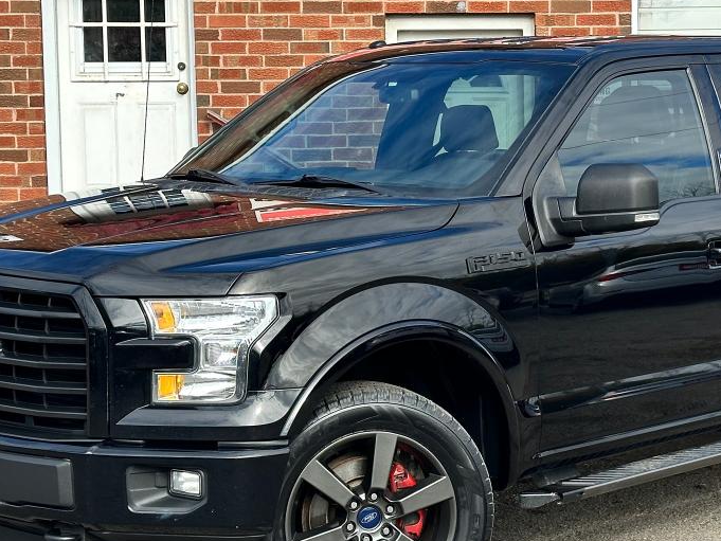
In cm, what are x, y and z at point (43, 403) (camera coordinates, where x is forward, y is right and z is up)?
(459, -90, -38)

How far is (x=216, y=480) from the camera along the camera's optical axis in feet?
14.4

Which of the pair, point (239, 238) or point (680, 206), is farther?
point (680, 206)

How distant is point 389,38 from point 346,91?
541 cm

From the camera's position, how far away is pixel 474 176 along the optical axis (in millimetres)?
5172

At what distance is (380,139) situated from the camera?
5.48m

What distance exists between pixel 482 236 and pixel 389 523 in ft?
3.08

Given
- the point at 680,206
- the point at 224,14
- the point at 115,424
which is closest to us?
the point at 115,424

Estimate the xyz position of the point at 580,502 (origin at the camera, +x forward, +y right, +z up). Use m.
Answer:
(6.47, 0.91, -0.96)

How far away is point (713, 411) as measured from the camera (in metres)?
5.62

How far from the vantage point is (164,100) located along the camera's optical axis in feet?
37.2

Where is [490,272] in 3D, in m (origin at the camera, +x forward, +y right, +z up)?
(4.91, 0.41, -0.01)

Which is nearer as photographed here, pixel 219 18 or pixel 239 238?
pixel 239 238

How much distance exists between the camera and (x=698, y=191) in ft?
18.4

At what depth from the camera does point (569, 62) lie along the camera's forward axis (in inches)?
214

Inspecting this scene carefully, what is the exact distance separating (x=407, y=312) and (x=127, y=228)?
0.88 metres

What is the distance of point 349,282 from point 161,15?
23.1 feet

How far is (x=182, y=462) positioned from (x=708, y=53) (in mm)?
2646

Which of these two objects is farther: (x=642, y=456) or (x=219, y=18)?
(x=219, y=18)

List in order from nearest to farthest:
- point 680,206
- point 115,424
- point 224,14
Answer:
point 115,424 < point 680,206 < point 224,14

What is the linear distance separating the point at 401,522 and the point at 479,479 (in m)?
0.27

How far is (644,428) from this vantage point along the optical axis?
5413 mm

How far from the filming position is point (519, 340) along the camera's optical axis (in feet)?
16.3
